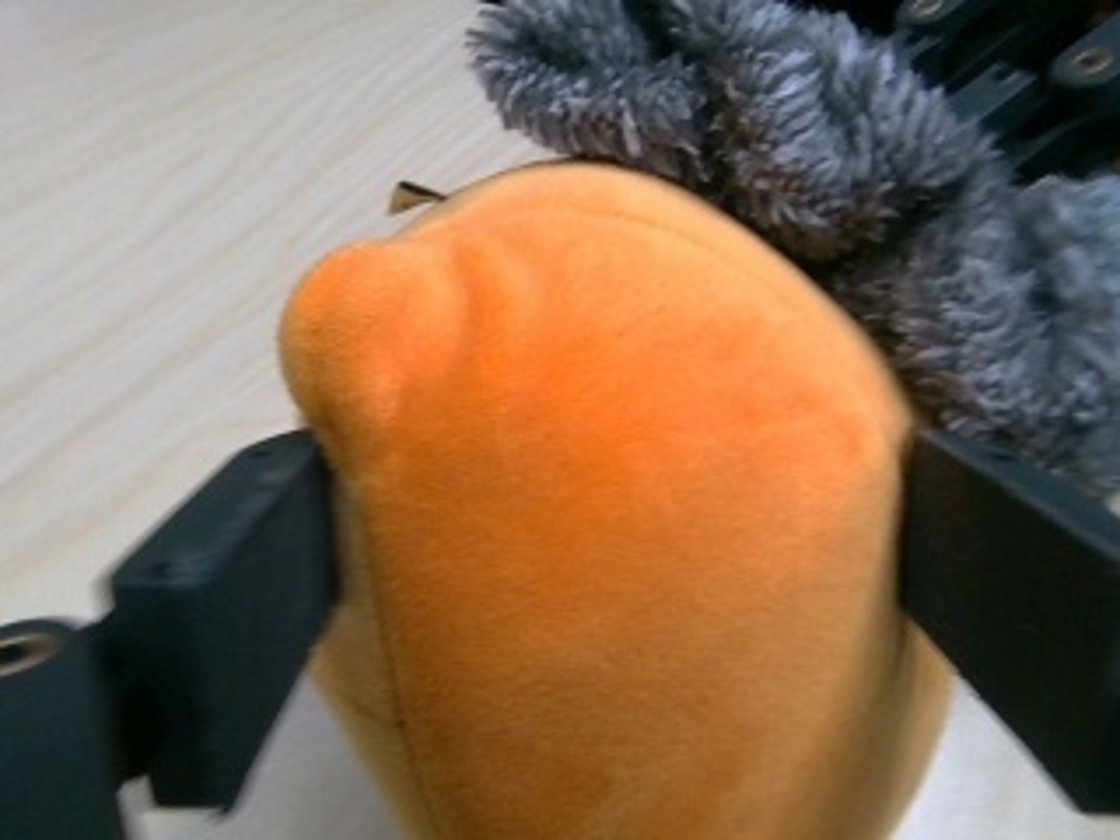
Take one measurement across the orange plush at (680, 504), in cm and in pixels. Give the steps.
True size ≈ 6.6 cm
Endpoints: (341, 538), (902, 482)
Size in the image = √((902 - 341)² + (538 - 482)²) = 564 px
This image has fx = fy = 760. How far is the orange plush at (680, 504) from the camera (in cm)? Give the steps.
Distance = focal length × true size / size in the image = 760 × 6.6 / 564 = 8.9 cm
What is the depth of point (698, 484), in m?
0.083
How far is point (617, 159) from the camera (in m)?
0.116
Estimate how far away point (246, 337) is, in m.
0.250
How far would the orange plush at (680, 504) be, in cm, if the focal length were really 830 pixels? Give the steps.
Distance = focal length × true size / size in the image = 830 × 6.6 / 564 = 9.7 cm
